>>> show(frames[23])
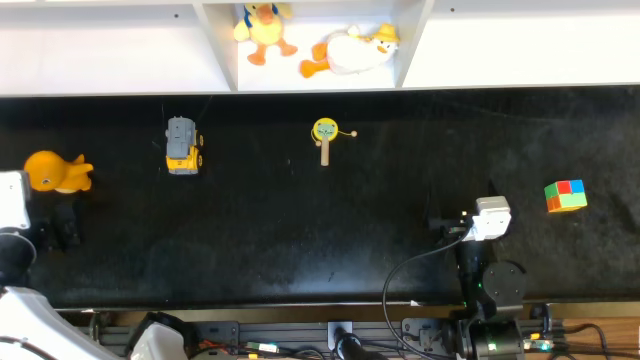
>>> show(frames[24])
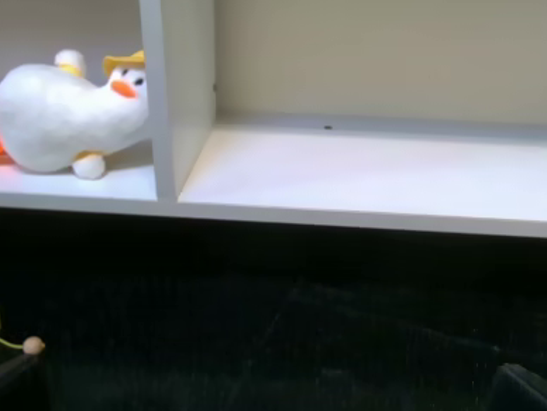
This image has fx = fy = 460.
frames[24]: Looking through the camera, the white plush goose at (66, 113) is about twelve inches away.
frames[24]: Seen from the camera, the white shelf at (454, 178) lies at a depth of fourteen inches.
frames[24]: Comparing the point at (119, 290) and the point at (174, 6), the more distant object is the point at (119, 290).
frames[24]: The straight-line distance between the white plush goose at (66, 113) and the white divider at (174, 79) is three inches.
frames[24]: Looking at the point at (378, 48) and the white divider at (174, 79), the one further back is the point at (378, 48).
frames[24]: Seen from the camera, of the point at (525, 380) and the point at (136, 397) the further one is the point at (136, 397).
